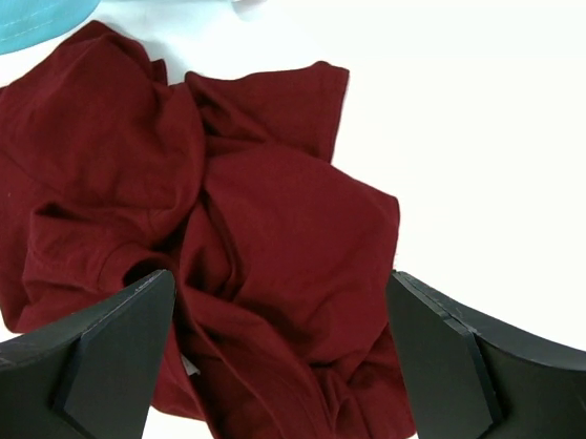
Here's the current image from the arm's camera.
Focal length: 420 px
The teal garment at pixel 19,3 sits 0.186 meters from the camera.
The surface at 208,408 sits 0.297 meters from the camera.
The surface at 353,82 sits 0.335 meters from the camera.
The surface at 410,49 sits 0.336 meters from the camera.
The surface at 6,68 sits 0.347 meters from the camera.
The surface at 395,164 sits 0.327 meters from the camera.
